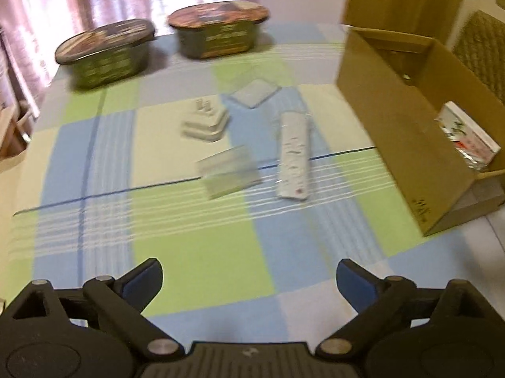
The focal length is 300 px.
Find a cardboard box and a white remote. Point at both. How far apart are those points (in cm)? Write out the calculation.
Cardboard box: at (396, 80), depth ≈ 34.3 cm
White remote: at (292, 185), depth ≈ 37.8 cm
Difference in the image plane ≈ 20.0 cm
Depth difference = 37.8 − 34.3 = 3.5 cm
Straight-line distance = √(difference in the image plane² + depth difference²) = √(20.0² + 3.5²) = 20.3 cm
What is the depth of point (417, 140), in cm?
33.0
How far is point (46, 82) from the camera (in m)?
1.297
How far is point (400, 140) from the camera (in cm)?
36.6
